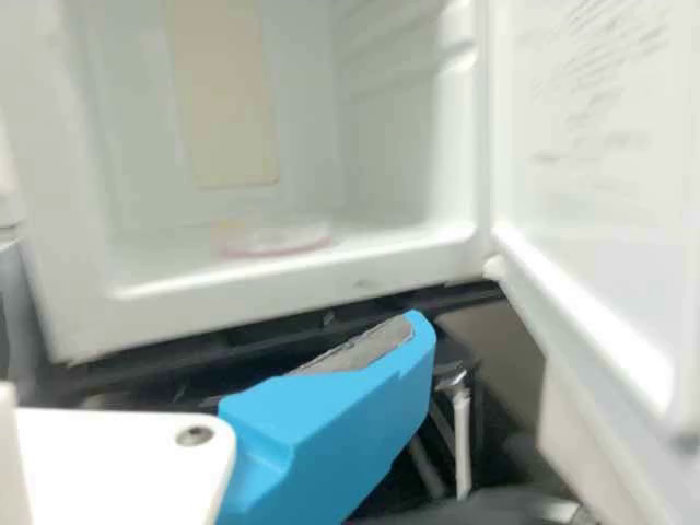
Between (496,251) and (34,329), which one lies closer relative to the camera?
(34,329)

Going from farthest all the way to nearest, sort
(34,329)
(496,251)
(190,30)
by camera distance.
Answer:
(190,30), (496,251), (34,329)

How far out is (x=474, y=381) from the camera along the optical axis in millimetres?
334

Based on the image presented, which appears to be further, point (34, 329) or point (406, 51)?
point (406, 51)

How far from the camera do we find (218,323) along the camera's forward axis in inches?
12.52

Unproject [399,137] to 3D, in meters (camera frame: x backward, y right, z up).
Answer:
(-0.487, 0.049, 0.123)

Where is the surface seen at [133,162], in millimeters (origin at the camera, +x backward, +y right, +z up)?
(-548, -239, 110)

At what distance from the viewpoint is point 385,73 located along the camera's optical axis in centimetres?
49.2

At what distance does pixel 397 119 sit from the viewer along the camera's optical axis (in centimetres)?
48.4

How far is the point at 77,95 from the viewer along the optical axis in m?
0.278

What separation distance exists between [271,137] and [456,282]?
1.011 ft

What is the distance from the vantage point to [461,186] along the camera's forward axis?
400 mm

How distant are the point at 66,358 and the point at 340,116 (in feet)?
1.371

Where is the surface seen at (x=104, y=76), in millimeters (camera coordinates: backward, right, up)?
(-523, -259, 196)

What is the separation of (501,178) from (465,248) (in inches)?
2.33

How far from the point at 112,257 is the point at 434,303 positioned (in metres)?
0.222

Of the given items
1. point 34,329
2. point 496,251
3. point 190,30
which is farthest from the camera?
point 190,30

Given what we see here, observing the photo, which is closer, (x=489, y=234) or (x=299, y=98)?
(x=489, y=234)

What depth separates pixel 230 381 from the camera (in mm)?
312

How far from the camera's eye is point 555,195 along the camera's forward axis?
283 millimetres

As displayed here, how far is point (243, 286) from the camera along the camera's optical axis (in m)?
0.320

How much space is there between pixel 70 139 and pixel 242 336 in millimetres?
154

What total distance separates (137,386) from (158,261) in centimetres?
10.3
